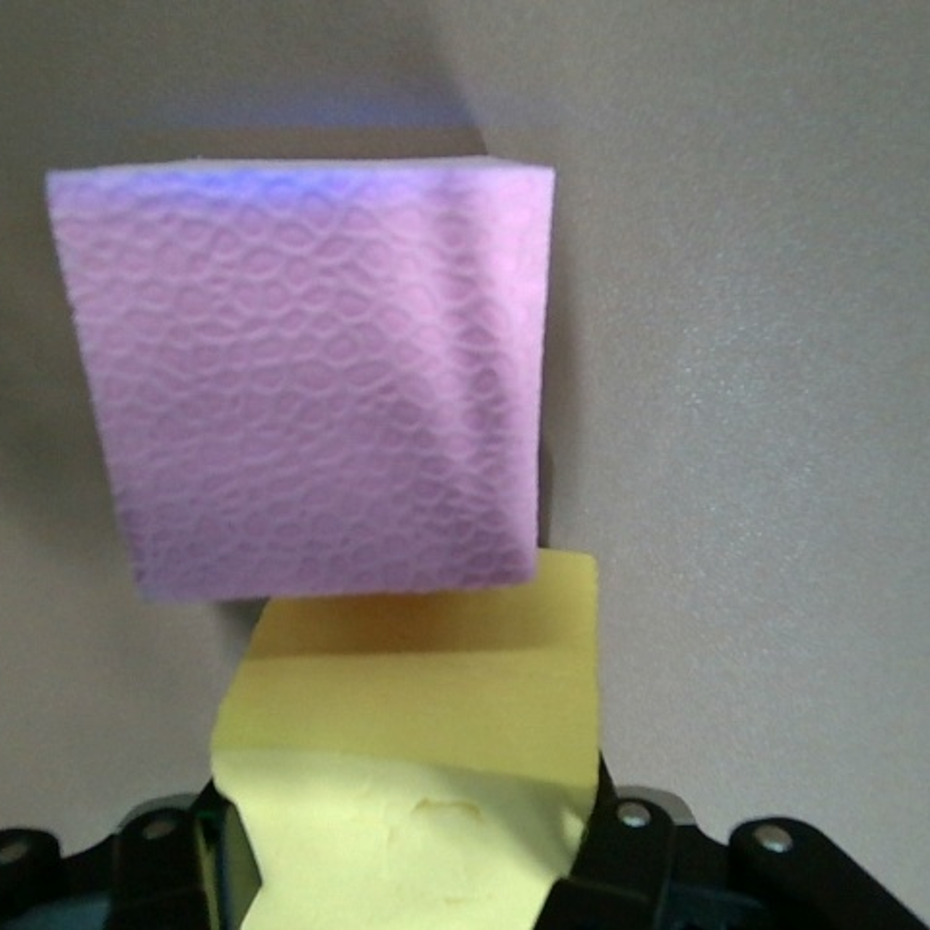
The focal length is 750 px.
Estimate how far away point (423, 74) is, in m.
0.142
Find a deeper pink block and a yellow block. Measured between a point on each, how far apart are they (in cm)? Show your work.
Deeper pink block: at (314, 334), depth ≈ 9.5 cm
Yellow block: at (409, 737), depth ≈ 11.3 cm
Offset in the image plane ≈ 5.8 cm
Depth offset = 11.3 - 9.5 = 1.8 cm
Total distance = √(offset in the image plane² + depth offset²) = √(5.8² + 1.8²) = 6.1 cm
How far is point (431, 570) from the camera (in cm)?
10.9
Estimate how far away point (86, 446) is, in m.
0.175
